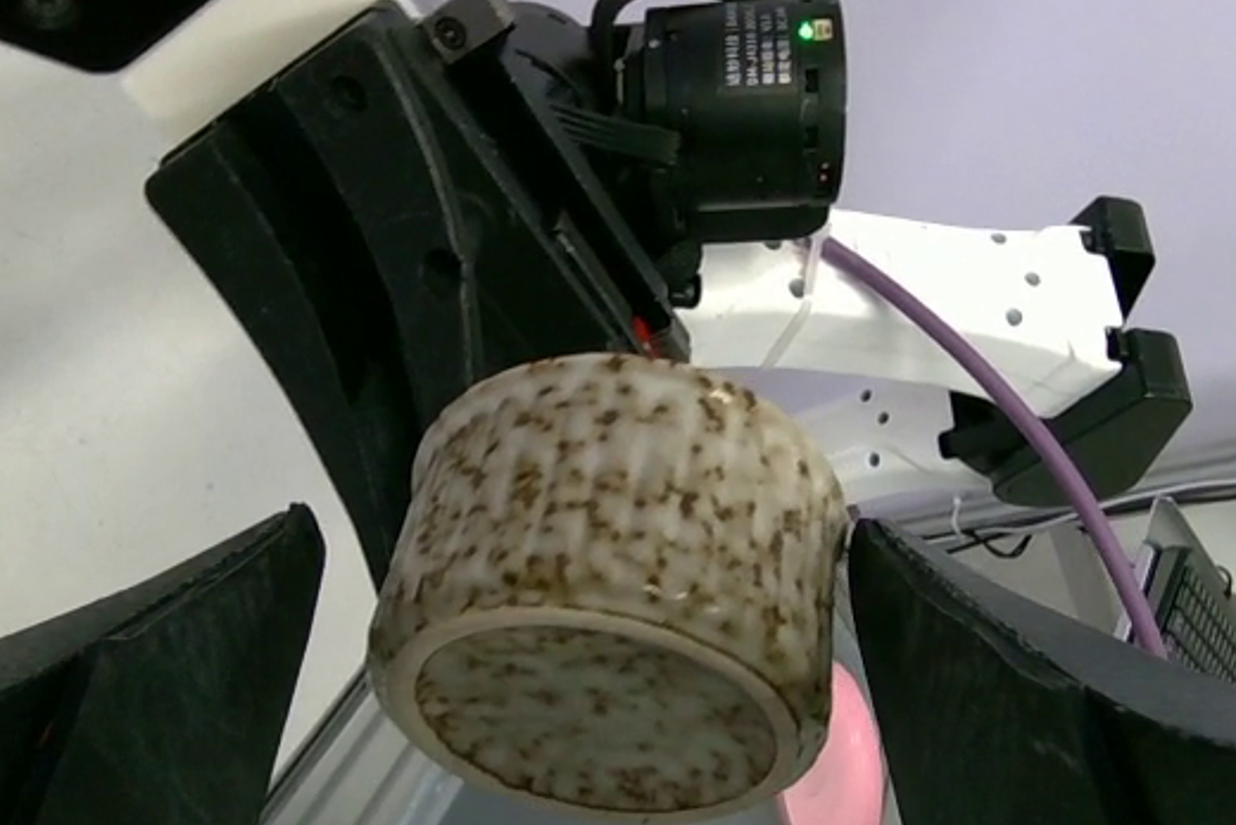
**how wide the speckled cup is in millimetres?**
63 millimeters

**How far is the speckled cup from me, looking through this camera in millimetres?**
120 millimeters

